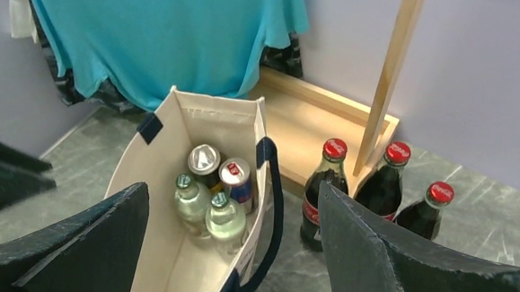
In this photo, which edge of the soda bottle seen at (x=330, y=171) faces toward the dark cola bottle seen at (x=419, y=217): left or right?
Right
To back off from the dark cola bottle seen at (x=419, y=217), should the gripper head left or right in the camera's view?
Left
